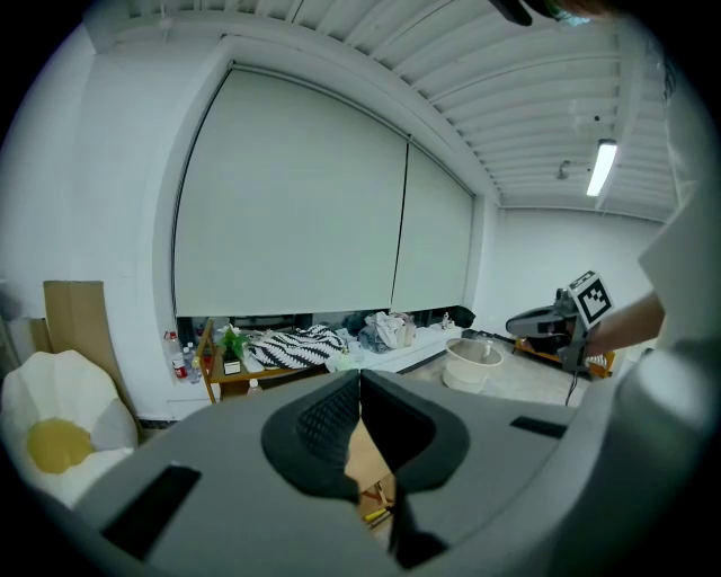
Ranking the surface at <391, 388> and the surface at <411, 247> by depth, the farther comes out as the surface at <411, 247>.
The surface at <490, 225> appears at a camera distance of 2.6 meters.
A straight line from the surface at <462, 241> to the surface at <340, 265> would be 2.1 meters long.
